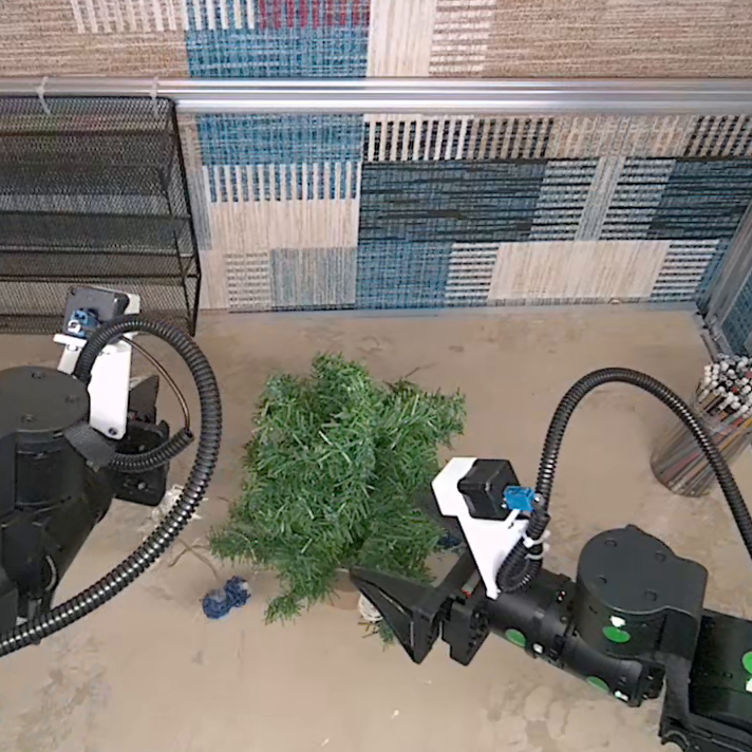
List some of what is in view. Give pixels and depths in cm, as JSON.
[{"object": "black wire shelf rack", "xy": [27, 214], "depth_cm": 113.1}]
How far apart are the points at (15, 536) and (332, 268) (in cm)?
86.3
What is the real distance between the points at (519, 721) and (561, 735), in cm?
4.4
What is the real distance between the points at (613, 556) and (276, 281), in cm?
83.5
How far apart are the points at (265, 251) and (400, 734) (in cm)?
68.2
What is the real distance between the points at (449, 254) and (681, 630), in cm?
82.5
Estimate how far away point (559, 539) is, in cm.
99.6
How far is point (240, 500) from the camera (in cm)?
73.6
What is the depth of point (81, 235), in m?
1.15
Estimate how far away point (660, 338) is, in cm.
121.7
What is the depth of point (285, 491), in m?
0.68
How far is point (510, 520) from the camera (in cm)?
51.4
